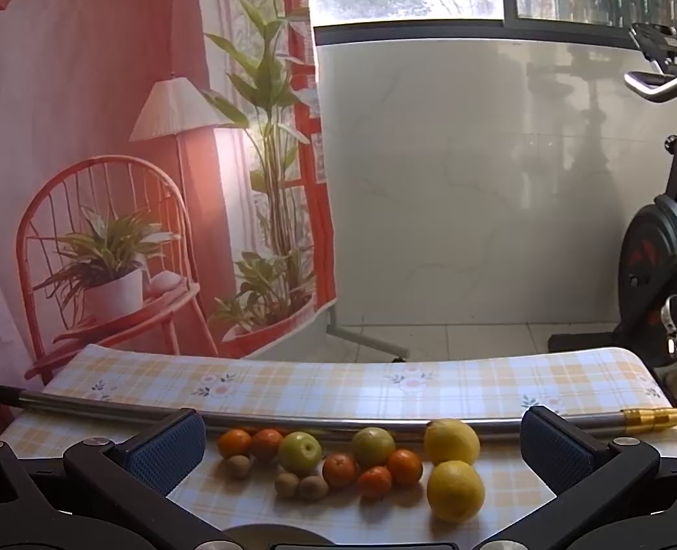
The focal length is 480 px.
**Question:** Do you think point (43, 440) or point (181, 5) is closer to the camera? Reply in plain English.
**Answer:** Point (43, 440) is closer to the camera.

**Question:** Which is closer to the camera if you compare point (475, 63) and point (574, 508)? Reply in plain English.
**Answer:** That would be point (574, 508).

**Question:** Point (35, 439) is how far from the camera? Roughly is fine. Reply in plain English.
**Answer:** It's about 56 cm away.

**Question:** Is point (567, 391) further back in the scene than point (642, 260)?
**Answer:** no

